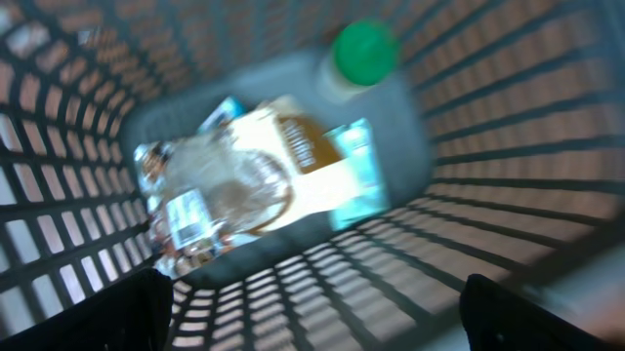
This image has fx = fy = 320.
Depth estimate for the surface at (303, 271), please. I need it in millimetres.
Approx. 325 millimetres
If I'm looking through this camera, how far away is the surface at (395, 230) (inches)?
Approx. 13.3 inches
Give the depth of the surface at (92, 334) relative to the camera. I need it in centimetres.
Approx. 6.6 centimetres
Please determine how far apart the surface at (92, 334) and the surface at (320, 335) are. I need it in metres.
Approx. 0.166 metres
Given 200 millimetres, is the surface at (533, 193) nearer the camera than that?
No
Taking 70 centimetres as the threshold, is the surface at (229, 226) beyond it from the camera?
No
